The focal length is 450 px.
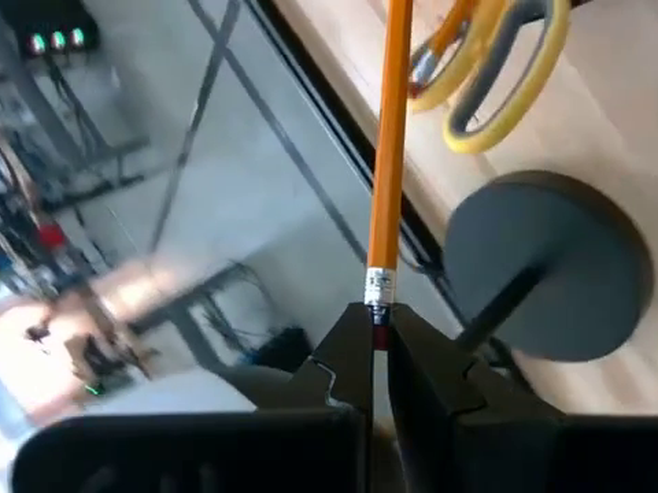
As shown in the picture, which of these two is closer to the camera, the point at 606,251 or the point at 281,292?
the point at 606,251

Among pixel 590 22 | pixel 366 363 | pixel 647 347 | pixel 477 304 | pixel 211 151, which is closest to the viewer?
pixel 366 363

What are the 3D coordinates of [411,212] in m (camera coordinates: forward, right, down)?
(0.419, 0.079, -0.032)

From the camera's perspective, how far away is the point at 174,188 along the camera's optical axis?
332.2 centimetres

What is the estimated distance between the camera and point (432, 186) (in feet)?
1.281

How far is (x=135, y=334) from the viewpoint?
3.098m

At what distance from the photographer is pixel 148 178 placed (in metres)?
3.575

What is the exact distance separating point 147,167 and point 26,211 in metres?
0.900

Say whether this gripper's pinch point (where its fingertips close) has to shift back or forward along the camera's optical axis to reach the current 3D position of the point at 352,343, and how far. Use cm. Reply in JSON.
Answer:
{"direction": "back", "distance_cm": 2.7}

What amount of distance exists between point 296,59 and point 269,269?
242.2 centimetres

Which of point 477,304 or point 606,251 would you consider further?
point 477,304

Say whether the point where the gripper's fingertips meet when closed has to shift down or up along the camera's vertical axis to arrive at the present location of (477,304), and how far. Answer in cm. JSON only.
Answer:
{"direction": "down", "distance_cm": 2.9}

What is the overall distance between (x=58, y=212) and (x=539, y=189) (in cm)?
386.8

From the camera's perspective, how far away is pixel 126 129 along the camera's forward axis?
355.3 centimetres

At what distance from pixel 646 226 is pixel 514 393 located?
0.904 ft

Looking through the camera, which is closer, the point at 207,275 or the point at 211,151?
the point at 211,151

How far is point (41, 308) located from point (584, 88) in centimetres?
379.1

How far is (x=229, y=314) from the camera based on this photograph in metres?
3.058

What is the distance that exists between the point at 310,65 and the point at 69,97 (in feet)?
13.442

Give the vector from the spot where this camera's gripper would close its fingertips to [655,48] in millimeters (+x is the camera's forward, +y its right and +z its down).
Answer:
(121, 161, -127)

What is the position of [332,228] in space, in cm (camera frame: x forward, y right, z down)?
(209.7, 1.8, -8.6)

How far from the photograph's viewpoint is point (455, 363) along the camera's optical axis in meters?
0.073

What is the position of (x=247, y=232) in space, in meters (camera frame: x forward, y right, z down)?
(2.811, -0.507, -0.089)

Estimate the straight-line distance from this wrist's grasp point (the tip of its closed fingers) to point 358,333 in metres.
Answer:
0.025

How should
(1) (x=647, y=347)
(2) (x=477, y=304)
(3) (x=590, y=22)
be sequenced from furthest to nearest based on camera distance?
(2) (x=477, y=304), (1) (x=647, y=347), (3) (x=590, y=22)

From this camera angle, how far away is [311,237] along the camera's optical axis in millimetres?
2268

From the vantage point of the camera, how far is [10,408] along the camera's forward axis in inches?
122.15
